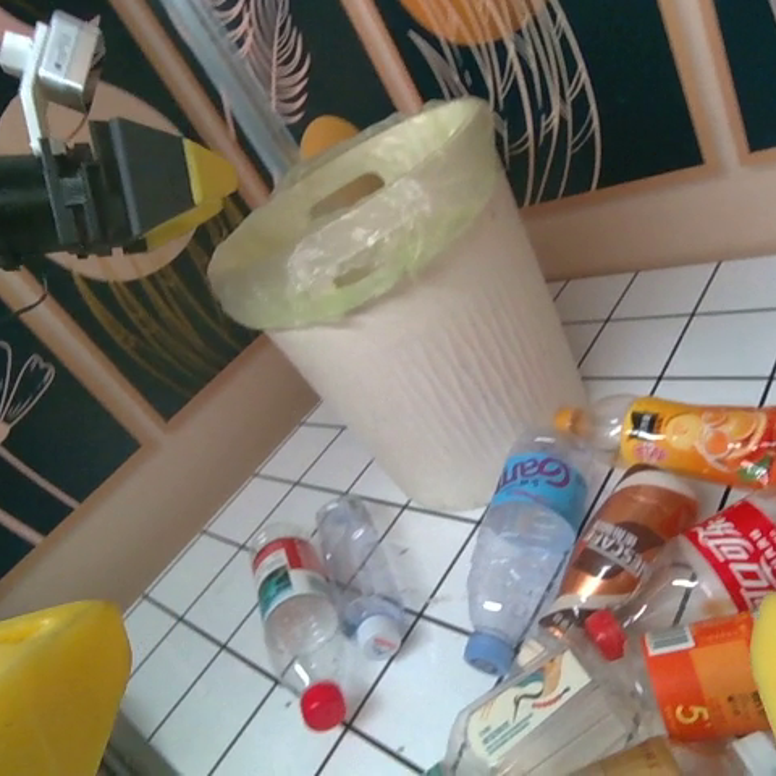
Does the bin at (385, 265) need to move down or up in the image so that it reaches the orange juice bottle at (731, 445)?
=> down
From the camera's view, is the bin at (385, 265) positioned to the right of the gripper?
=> no
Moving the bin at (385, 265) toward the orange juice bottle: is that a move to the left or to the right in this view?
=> right
